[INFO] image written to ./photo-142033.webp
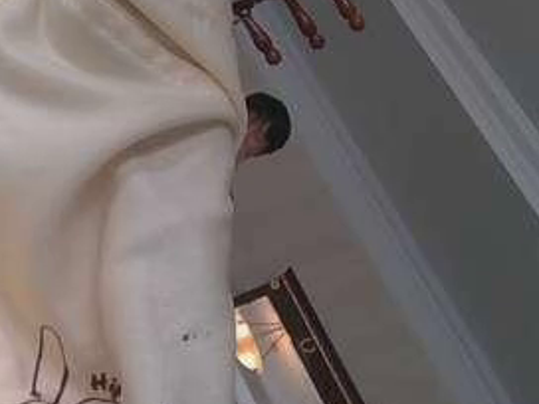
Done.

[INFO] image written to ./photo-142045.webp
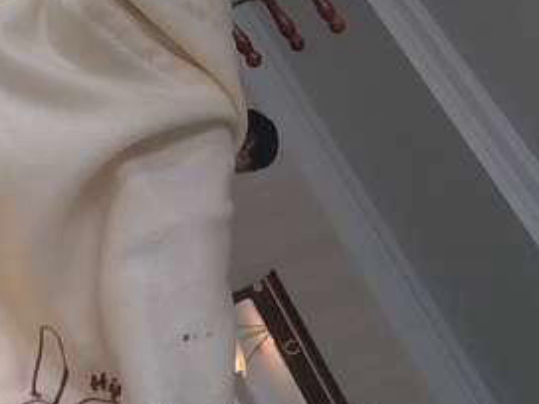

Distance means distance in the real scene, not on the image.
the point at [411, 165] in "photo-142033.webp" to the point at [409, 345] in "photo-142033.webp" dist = 0.82 m
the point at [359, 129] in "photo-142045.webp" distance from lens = 3.80 m
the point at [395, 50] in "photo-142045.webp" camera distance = 3.31 m
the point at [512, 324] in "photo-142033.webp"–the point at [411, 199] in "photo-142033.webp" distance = 0.74 m
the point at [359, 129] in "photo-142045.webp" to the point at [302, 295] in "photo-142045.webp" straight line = 0.82 m
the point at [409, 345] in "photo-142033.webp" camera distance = 3.69 m
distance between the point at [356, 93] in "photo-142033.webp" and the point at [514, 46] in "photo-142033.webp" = 1.03 m
